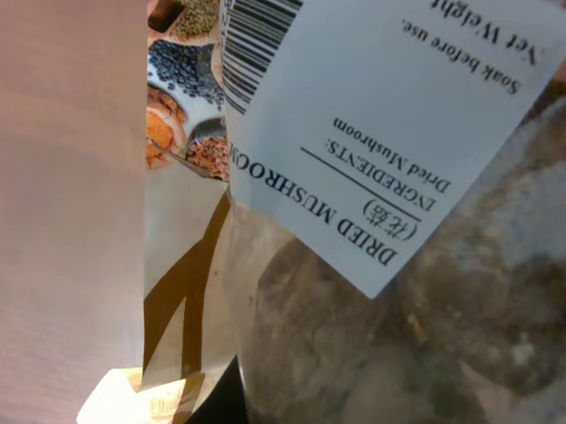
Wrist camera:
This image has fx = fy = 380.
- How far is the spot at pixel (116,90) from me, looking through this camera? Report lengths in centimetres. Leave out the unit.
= 23.3
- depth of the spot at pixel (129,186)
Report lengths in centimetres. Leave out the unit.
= 24.0
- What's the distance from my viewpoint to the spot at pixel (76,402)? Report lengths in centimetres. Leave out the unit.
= 25.4
